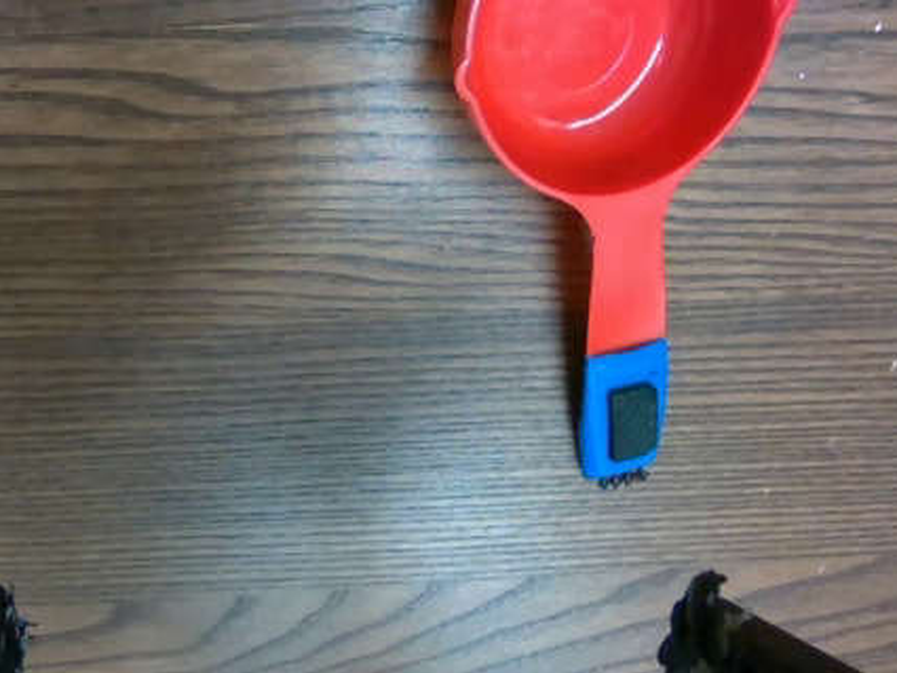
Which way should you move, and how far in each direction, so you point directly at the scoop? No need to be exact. About 6 cm to the right and 6 cm up.
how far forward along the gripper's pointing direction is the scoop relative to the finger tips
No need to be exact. Roughly 11 cm ahead of the tips.
